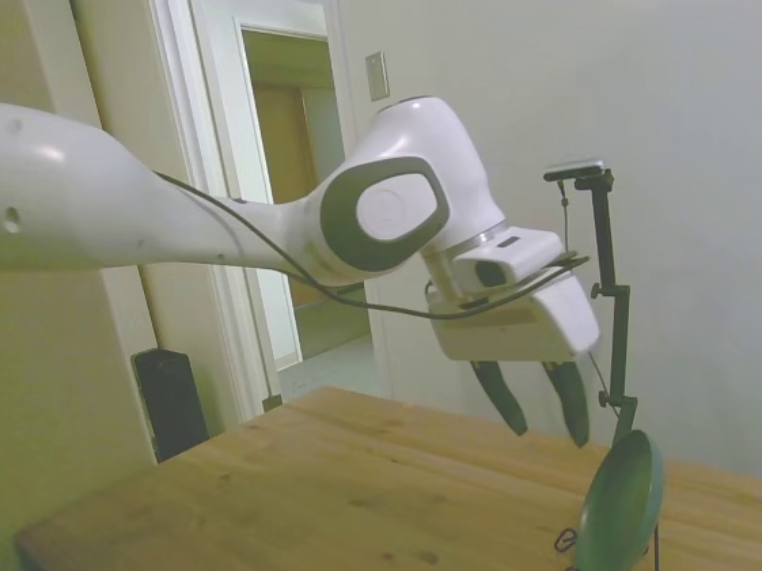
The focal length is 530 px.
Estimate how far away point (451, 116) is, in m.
0.47
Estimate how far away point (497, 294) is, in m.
0.46
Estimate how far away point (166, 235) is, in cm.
43.3
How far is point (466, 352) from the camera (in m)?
0.57
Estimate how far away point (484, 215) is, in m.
0.47
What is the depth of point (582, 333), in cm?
43.9
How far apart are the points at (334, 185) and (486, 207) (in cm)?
14.1
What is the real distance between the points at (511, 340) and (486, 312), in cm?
3.6
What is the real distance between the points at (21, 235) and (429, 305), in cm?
36.7
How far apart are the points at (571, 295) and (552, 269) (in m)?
0.03
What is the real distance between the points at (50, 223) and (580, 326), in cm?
38.5
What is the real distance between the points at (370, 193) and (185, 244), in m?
0.17
